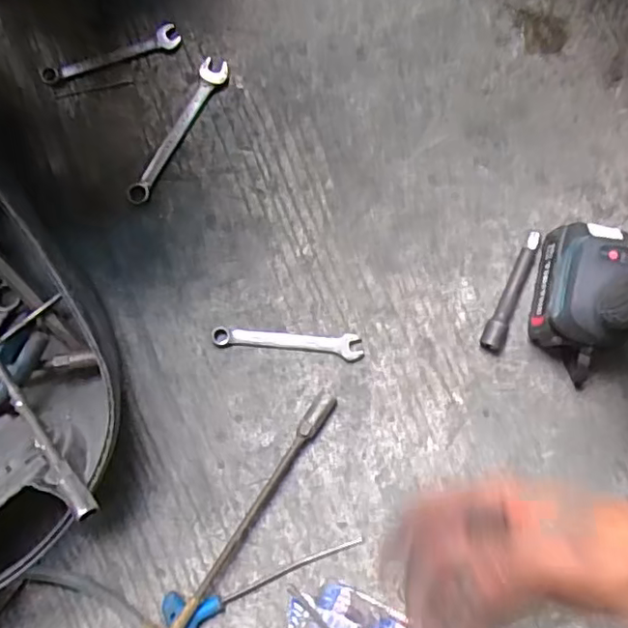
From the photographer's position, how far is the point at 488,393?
1.943 ft

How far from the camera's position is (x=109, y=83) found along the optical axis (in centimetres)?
62.6

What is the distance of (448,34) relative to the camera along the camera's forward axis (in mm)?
619

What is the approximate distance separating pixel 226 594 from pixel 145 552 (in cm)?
9.2

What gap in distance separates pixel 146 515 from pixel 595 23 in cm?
68.8

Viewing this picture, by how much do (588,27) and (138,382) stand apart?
0.595m

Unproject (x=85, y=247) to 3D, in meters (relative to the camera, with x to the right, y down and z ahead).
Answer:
(-0.236, -0.068, 0.605)

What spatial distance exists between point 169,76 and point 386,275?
31.2 cm

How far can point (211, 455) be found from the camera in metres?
0.595

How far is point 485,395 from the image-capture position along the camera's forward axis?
592 mm

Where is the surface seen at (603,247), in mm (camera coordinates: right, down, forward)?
(249, -57, 506)

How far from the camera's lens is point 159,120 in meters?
0.619

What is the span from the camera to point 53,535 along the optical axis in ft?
1.525

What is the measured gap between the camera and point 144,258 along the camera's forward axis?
60.9 cm

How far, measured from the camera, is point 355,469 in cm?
58.9

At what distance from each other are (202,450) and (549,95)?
51.2 cm

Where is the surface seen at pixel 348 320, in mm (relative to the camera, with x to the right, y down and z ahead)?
(35, 6, 599)

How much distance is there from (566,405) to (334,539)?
270 mm
